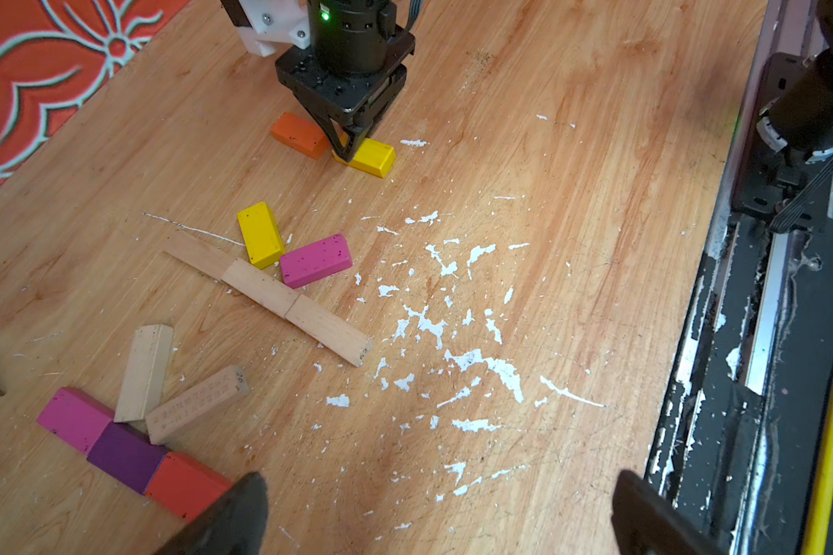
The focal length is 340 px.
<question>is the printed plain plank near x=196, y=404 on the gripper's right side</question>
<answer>nope</answer>
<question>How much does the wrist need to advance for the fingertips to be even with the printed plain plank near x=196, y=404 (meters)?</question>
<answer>0.146 m</answer>
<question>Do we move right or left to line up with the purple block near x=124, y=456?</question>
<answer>left</answer>
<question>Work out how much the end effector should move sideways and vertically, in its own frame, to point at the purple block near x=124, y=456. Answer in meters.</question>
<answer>left by 0.243 m / down by 0.137 m</answer>
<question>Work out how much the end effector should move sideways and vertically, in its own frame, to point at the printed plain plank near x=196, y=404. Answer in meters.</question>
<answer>left by 0.195 m / down by 0.111 m</answer>
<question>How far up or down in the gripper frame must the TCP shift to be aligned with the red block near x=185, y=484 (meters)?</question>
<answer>down by 0.146 m</answer>
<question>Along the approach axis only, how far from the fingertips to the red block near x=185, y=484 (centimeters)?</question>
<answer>10.6 cm</answer>
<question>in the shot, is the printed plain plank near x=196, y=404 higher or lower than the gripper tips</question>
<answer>higher</answer>
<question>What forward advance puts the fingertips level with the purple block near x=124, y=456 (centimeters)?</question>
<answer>12.1 cm</answer>
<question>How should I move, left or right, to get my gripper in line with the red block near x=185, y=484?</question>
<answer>left</answer>
